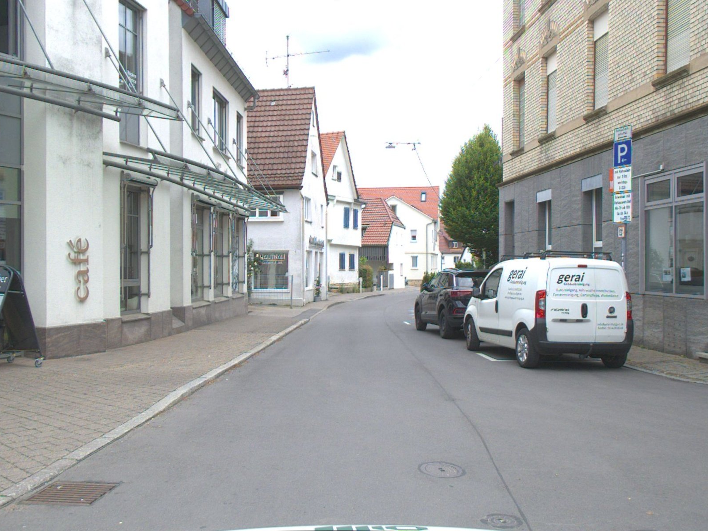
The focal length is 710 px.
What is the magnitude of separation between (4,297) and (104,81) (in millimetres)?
4637

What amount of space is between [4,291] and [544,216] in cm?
1430

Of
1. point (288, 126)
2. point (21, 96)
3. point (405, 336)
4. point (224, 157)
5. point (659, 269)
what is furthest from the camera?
point (288, 126)

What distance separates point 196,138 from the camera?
17913 millimetres

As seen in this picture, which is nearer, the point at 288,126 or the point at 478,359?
the point at 478,359

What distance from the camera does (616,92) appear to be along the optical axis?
50.6ft

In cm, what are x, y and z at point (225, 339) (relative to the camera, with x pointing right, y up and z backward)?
(-279, -152, -1538)

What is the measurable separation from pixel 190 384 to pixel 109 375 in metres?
1.61

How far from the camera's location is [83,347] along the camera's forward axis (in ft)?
38.4

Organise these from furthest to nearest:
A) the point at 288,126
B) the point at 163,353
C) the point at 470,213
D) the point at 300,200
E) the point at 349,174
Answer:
the point at 349,174
the point at 470,213
the point at 288,126
the point at 300,200
the point at 163,353

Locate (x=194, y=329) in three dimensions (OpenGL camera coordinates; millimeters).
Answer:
(-3874, -1486, -17181)

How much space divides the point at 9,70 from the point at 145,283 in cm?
602

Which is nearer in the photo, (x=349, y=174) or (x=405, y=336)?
(x=405, y=336)

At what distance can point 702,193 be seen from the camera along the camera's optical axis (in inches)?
472

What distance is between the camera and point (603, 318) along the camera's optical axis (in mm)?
11192

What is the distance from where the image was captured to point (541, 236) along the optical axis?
19.8 meters

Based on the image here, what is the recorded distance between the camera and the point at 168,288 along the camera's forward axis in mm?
15380

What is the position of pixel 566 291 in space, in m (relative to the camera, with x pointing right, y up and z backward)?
(3.27, -0.38, -11.11)

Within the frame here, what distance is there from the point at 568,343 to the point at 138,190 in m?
8.60

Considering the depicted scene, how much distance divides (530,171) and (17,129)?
14.1 meters

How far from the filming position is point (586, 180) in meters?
16.6

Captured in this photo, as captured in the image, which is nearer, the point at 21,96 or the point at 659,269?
the point at 21,96

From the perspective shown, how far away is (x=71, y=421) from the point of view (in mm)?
7002
